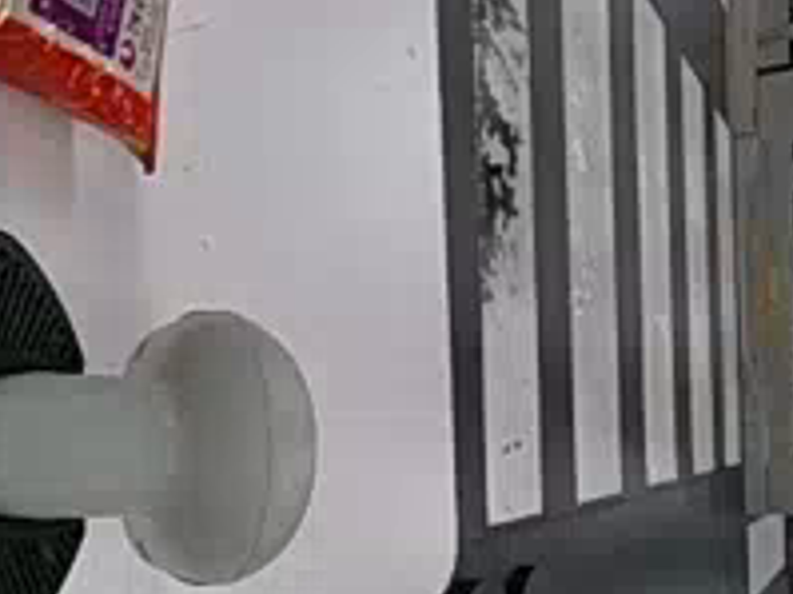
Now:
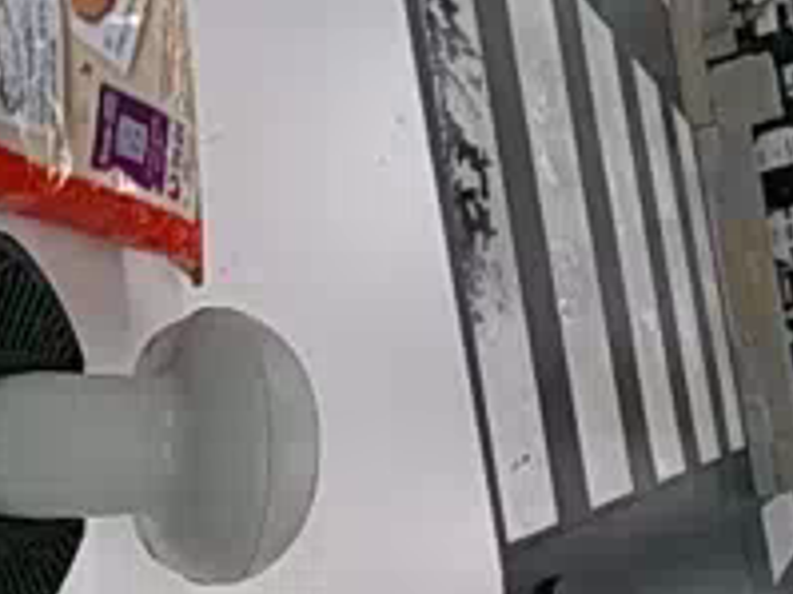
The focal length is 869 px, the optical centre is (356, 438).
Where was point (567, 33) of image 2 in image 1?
[619, 21]
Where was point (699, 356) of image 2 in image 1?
[707, 367]
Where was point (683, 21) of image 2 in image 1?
[739, 26]
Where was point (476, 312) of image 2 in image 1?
[486, 290]
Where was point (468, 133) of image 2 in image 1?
[502, 108]
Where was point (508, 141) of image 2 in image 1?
[542, 123]
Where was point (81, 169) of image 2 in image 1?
[19, 11]
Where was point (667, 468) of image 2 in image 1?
[659, 474]
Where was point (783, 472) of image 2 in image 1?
[774, 493]
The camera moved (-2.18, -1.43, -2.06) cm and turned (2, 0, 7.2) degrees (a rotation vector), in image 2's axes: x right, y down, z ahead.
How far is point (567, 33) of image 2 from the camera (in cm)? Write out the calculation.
Same point in image 1: (619, 21)
Lens distortion: small
Without the rotation = (619, 21) rotated by (-2, 0, -7.2) degrees = (563, 29)
Shift in x = 563 - 567 = -4 px, too small to triangulate
Depth ≈ 367.1 cm
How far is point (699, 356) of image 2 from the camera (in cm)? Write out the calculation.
Same point in image 1: (707, 367)
Lens distortion: small
Without the rotation = (707, 367) rotated by (-2, 0, -7.2) degrees = (696, 354)
Shift in x = 696 - 699 = -3 px, too small to triangulate
Depth ≈ 495.2 cm
